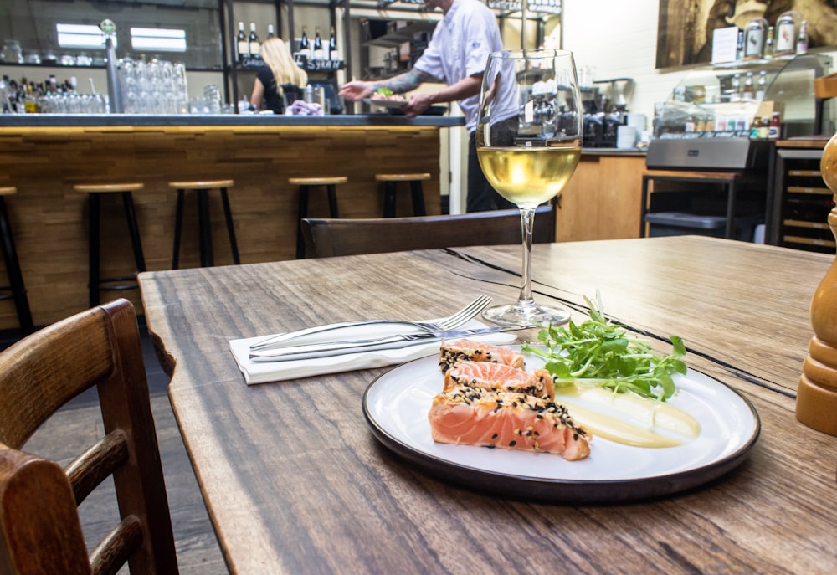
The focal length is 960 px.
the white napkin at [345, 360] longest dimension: 20.7cm
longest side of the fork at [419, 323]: 20.4cm
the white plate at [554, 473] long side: 21.5cm
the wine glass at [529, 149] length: 24.1cm
